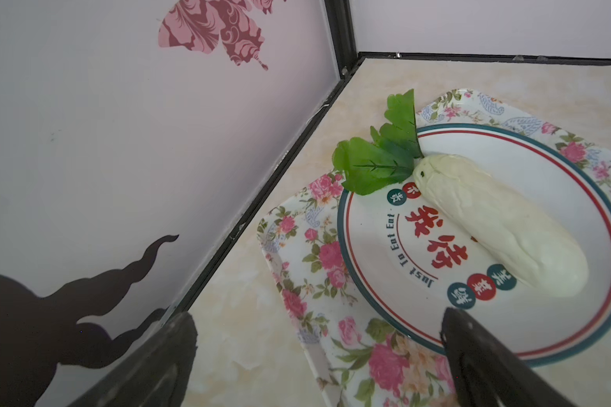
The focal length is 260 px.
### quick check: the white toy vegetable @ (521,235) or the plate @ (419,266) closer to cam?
The white toy vegetable

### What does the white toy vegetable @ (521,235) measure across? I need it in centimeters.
4.0 centimeters

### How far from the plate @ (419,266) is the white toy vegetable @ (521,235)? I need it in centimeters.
7.2 centimeters

